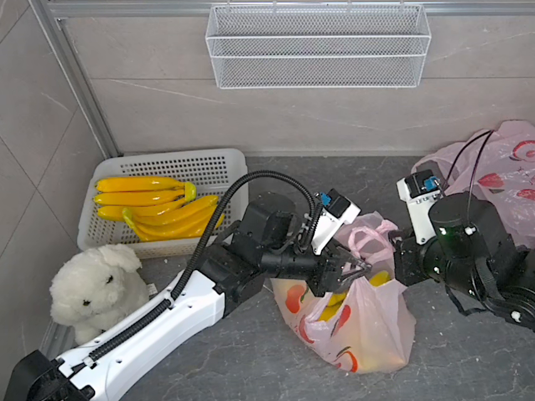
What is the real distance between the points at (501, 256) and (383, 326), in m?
0.313
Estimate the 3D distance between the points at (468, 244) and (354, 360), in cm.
40.7
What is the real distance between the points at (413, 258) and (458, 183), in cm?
56.1
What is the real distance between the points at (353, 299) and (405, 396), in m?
0.247
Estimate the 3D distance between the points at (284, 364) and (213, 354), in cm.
14.1
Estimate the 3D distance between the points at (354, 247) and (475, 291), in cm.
20.7
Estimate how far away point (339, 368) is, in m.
0.821
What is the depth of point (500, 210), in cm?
105.9
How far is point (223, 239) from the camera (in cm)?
62.8
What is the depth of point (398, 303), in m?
0.720
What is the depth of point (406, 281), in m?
0.607
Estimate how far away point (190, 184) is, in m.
1.043
